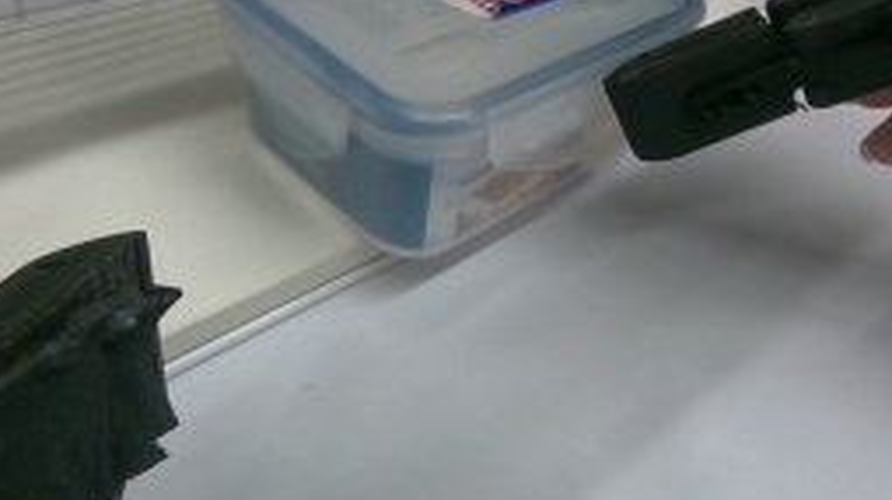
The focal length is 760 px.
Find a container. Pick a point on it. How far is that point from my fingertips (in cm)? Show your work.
Where the fingertips would meet: at (526, 288), depth ≈ 11.4 cm
Container: at (452, 64), depth ≈ 18.5 cm
Forward = object depth - fingertip depth = 18.5 - 11.4 = 7.1 cm
Right of the fingertips ≈ -1.2 cm
Down from the fingertips ≈ -5.0 cm
Straight-line distance = √(forward² + right² + down²) = √(7.1² + (-1.2)² + (-5.0)²) = 8.8 cm
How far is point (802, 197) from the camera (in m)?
0.271
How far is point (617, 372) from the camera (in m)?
0.202
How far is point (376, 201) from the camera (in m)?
0.188
